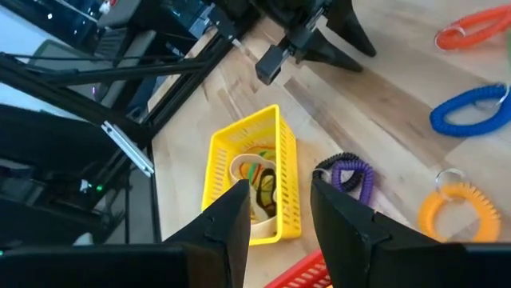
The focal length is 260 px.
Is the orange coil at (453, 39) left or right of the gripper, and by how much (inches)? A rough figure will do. right by 7 in
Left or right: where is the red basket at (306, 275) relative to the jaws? right
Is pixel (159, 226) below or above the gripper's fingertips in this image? below
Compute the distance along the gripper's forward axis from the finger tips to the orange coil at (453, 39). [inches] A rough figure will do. approximately 7 in
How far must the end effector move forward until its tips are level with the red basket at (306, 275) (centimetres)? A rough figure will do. approximately 6 cm
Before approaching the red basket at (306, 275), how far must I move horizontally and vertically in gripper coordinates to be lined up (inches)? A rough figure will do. right by 1 in, down by 5 in
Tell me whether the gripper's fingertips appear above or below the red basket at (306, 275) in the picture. above
